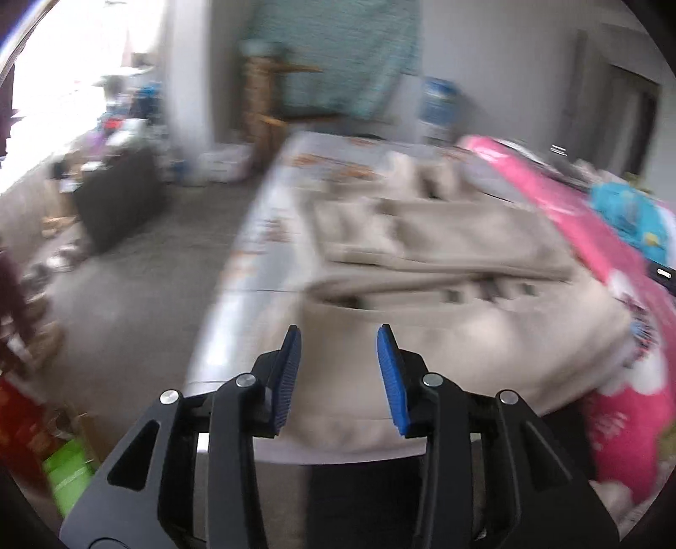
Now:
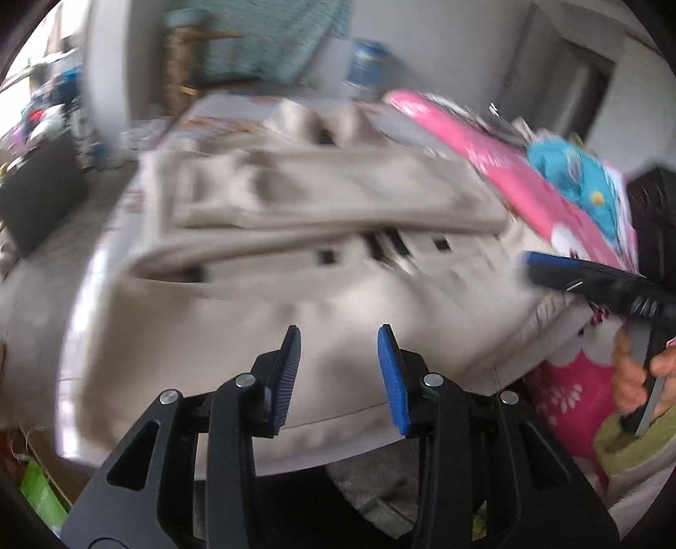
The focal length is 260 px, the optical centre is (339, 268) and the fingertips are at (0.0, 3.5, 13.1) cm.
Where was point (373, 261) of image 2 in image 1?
[484, 301]
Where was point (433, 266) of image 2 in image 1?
[523, 306]
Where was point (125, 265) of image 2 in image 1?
[299, 289]
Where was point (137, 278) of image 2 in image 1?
[315, 301]
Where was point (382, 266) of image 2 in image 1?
[491, 305]
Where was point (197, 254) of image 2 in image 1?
[358, 286]
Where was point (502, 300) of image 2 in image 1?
[570, 334]
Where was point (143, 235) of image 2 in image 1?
[299, 263]
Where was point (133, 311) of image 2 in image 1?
[315, 328]
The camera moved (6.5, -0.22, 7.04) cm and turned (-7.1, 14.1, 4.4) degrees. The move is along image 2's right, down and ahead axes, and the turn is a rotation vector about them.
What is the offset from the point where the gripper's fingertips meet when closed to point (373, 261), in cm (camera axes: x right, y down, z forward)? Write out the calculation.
Match in image 1: (484, 301)
Lens distortion: too large to triangulate
Depth ≈ 21.8 cm
Right of the camera = (x - centre x) * depth / focal length = (373 - 339) * 21.8 / 260 = 2.9 cm
Down from the camera = (y - centre y) * depth / focal length = (261 - 268) * 21.8 / 260 = -0.6 cm
From the fingertips = (right, down, depth) - fingertips = (2.9, -0.6, 21.8) - (0.0, 3.5, 13.1) = (2.9, -4.1, 8.7) cm
Between the fingers? no
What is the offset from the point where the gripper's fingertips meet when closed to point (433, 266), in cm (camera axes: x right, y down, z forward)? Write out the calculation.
Match in image 1: (523, 306)
Lens distortion: too large to triangulate
Depth ≈ 23.0 cm
Right of the camera ≈ 8.7 cm
Down from the camera ≈ -0.2 cm
From the fingertips = (right, down, depth) - fingertips = (8.7, -0.2, 23.0) - (0.0, 3.5, 13.1) = (8.7, -3.7, 9.9) cm
Between the fingers? no
